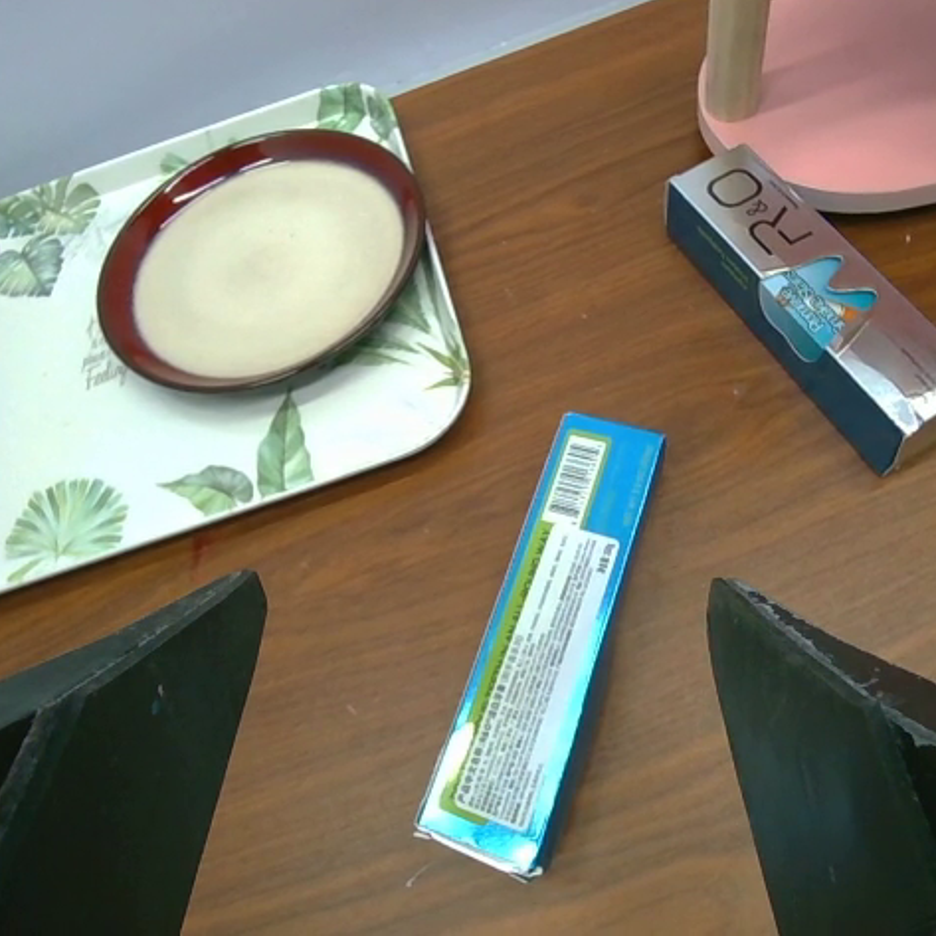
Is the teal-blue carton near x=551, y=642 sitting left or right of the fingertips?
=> right
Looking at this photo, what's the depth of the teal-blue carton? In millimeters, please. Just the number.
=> 311
